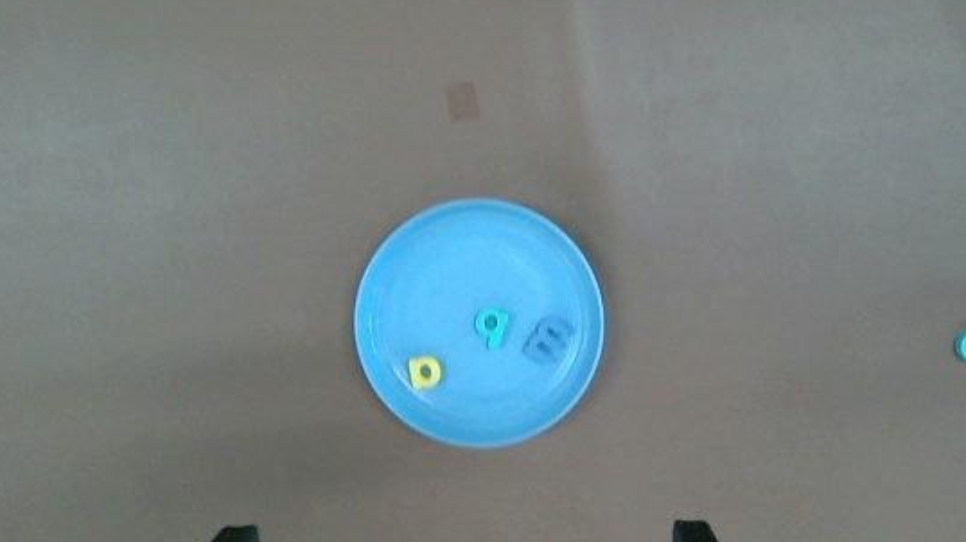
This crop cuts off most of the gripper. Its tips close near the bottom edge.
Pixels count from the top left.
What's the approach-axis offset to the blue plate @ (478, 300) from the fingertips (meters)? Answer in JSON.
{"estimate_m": 0.405}

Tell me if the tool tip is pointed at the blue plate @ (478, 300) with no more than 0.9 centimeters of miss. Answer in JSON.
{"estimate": false}

